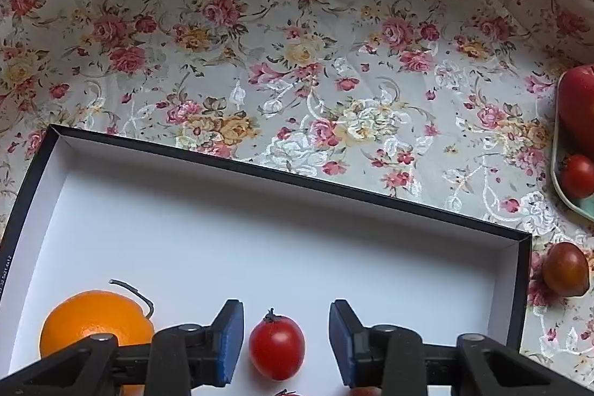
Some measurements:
> For a two-finger grasp, how wide is the red tomato at column 275, row 340?
A. 1.2 in
B. 0.7 in
A
> Checking: how far is the dark fruit at column 566, row 267 from the red tomato at column 275, row 340?
A. 4.6 in
B. 7.5 in
B
